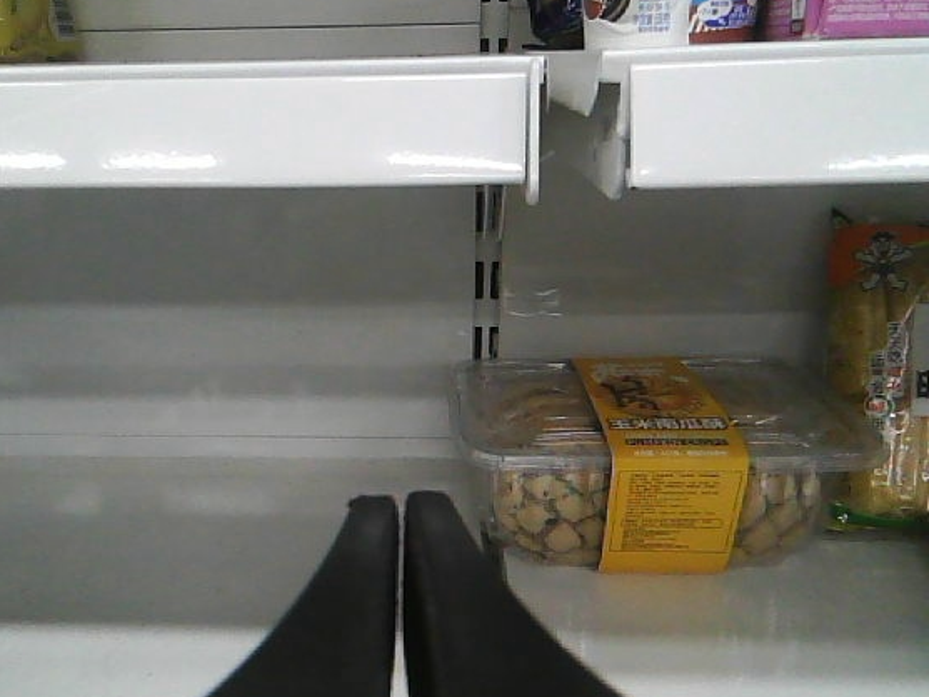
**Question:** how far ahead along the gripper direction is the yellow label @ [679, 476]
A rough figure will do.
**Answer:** 0.29 metres

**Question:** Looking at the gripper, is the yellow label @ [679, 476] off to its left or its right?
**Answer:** right

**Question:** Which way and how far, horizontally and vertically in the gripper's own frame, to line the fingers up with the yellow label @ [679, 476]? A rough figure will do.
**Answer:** 0.16 metres right, 0.16 metres down

